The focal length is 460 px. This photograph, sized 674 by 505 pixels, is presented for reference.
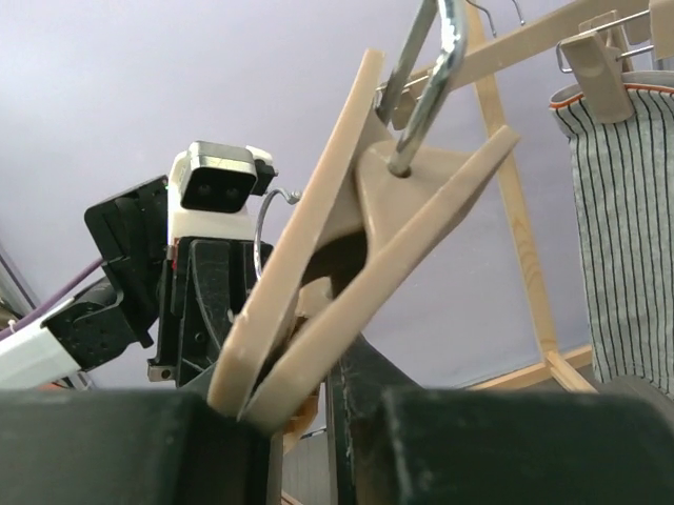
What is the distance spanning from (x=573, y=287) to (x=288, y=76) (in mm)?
563

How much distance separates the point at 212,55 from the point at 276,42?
89 mm

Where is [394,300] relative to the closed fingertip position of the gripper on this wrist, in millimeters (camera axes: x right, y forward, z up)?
(104, 607, -59)

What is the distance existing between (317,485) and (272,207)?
41.5 centimetres

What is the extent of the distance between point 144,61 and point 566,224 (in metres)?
0.666

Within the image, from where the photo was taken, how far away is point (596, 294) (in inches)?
13.00

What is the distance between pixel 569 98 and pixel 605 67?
3.5 cm

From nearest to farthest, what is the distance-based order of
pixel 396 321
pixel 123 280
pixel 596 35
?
pixel 596 35, pixel 123 280, pixel 396 321

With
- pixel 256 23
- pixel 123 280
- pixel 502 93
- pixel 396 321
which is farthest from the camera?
pixel 396 321

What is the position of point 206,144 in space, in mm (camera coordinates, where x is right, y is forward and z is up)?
(-79, 274, 66)

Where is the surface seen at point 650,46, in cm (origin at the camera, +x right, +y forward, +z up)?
(14.9, 22.4, 9.8)

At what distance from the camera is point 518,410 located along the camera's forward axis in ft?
0.110

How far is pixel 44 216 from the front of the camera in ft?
2.194

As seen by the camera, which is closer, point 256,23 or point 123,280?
point 123,280

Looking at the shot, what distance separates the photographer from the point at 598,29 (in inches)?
9.42

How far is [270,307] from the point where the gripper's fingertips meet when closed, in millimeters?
79

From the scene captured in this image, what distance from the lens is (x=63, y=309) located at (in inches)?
14.04

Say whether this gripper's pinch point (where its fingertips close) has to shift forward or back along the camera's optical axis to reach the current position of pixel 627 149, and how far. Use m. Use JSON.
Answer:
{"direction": "forward", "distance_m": 0.120}

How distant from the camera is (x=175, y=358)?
286 mm

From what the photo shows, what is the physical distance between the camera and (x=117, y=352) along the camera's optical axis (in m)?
0.368

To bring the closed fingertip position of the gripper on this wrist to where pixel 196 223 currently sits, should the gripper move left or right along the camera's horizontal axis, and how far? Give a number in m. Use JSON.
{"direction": "left", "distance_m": 0.080}

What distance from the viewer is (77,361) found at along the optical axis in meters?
0.368

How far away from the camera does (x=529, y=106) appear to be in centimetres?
66.2

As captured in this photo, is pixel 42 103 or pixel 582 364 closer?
pixel 42 103

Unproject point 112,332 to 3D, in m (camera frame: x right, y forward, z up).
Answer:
(-0.183, 0.360, -0.066)
